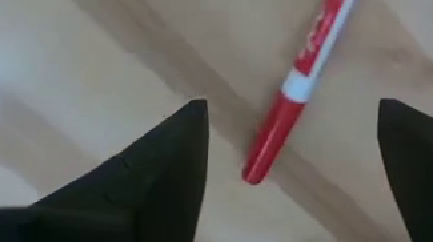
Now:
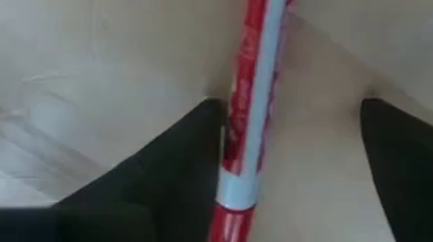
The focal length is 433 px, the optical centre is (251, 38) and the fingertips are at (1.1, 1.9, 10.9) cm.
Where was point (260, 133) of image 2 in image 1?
[329, 49]
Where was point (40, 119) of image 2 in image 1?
[177, 26]
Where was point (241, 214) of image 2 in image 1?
[296, 106]
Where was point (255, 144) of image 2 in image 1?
[324, 56]
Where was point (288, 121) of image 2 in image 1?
[345, 51]
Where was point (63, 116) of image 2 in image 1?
[195, 24]
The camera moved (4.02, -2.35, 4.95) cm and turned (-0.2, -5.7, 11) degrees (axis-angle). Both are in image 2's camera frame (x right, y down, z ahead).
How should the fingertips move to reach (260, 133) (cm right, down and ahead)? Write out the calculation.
Same point in image 1: (329, 49)
Lens distortion: small
With the camera's turn undone = (329, 49) rotated by (0.2, 5.7, -11) degrees = (375, 28)
Shift in x = 375 - 260 = 115 px
Pixels from centre = 375 - 251 = 124 px
Depth = (focal length × move right - pixels from centre × move ahead) / shift = (433 × 4.02 - 124 × 4.95) / 115 = (1740.66 - 613.8) / 115 = 1126.86 / 115 = 9.8 cm
Right of the camera = (x - centre x) × depth / focal length = (260 - 251) × 9.8 / 433 = 0.2 cm
Down from the camera = (y - centre y) × depth / focal length = (133 - 38) × 9.8 / 433 = 2.2 cm
Offset = (right, down, depth) - fingertips = (0.2, 2.2, 9.8) - (1.1, 1.9, 10.9) = (-0.9, 0.3, -1.1) cm
Between the fingers? yes
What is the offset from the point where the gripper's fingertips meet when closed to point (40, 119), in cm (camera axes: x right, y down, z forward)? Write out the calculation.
Same point in image 1: (177, 26)
Lens distortion: small
With the camera's turn undone = (177, 26) rotated by (0.2, 5.7, -11) degrees = (219, 35)
Shift in x = 219 - 40 = 179 px
Pixels from centre = 219 - 251 = -32 px
Depth = (focal length × move right - pixels from centre × move ahead) / shift = (433 × 4.02 - (-32) × 4.95) / 179 = (1740.66 - (-158.4)) / 179 = 1899.06 / 179 = 10.6 cm
Right of the camera = (x - centre x) × depth / focal length = (40 - 251) × 10.6 / 433 = -5.2 cm
Down from the camera = (y - centre y) × depth / focal length = (119 - 38) × 10.6 / 433 = 2.0 cm
Offset = (right, down, depth) - fingertips = (-5.2, 2.0, 10.6) - (1.1, 1.9, 10.9) = (-6.3, 0.1, -0.3) cm
Between the fingers? no
